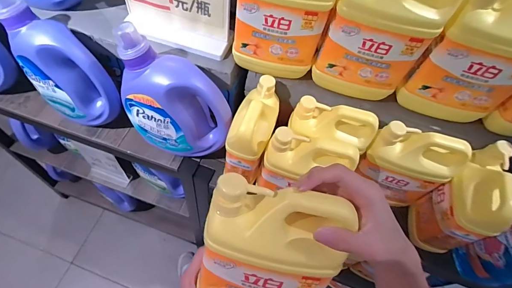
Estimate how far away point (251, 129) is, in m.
0.54
